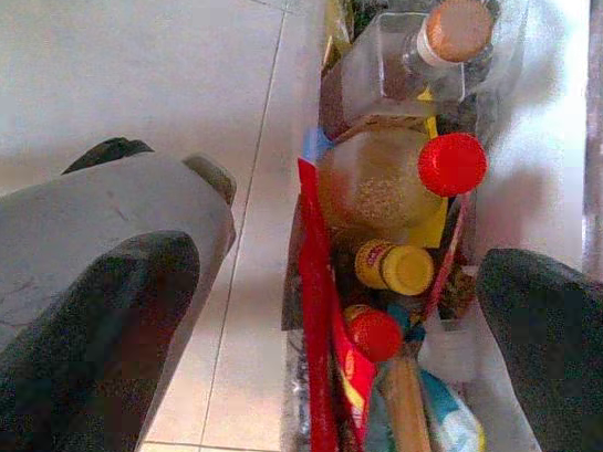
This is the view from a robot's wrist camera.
In camera coordinates, the small yellow-lidded jar located at (393, 266) has a depth of 25.3 cm.
Comparing the red-capped bottle located at (409, 177) with the orange cap located at (460, 28), the nearer to the camera is the orange cap.
The 3D distance between the small yellow-lidded jar located at (393, 266) and the red-capped bottle located at (409, 177) comes to 6.2 cm.
The orange cap located at (460, 28) lies at a distance from point (7, 296) of about 22.3 cm.
The camera sees point (51, 427) at a depth of 5.4 cm.
Point (209, 366) has a depth from the camera of 61.7 cm.
The camera depth at point (30, 43) is 52.1 cm.
The image puts point (49, 30) at a depth of 52.5 cm.
